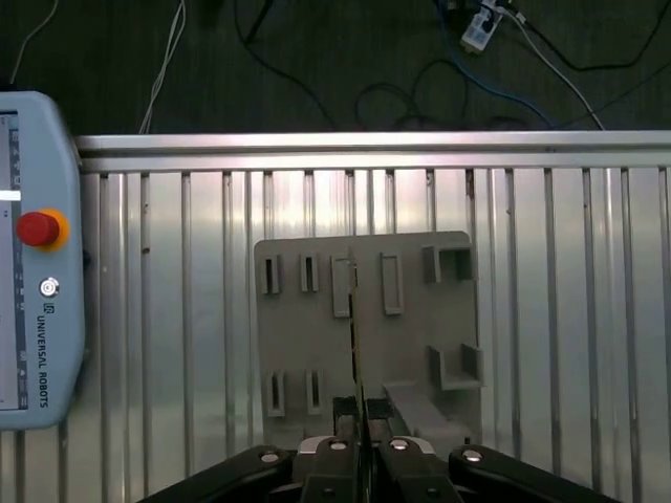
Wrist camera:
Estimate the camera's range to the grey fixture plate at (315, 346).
The grey fixture plate at (315, 346) lies at roughly 15.5 in from the camera.
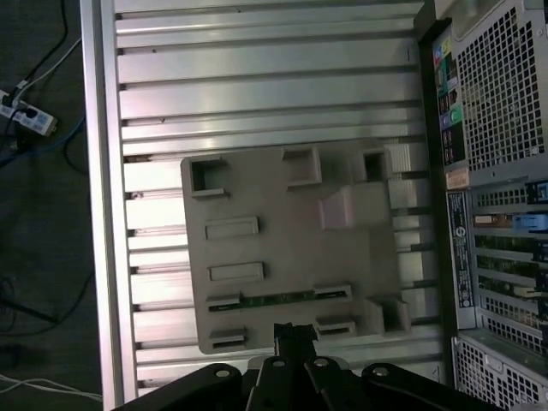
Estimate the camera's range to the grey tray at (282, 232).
The grey tray at (282, 232) lies at roughly 14.0 in from the camera.
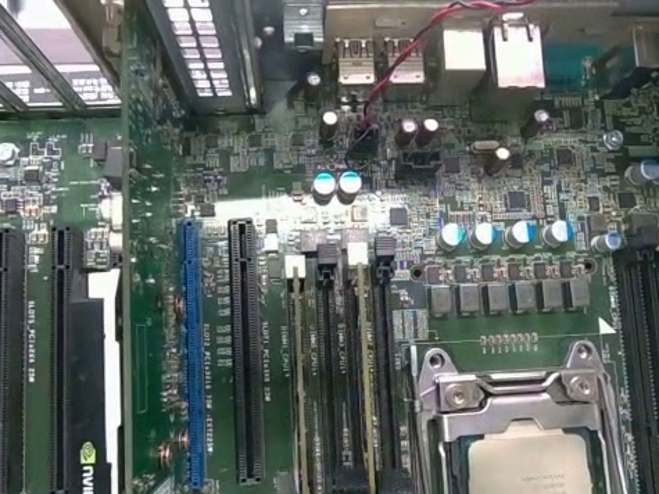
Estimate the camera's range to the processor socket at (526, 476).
The processor socket at (526, 476) lies at roughly 7.2 in from the camera.
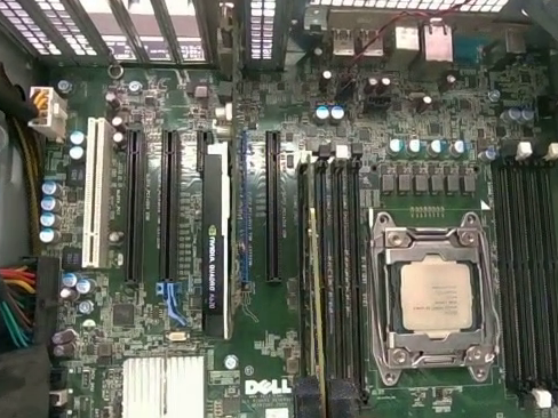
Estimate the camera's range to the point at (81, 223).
The point at (81, 223) lies at roughly 10.4 in from the camera.
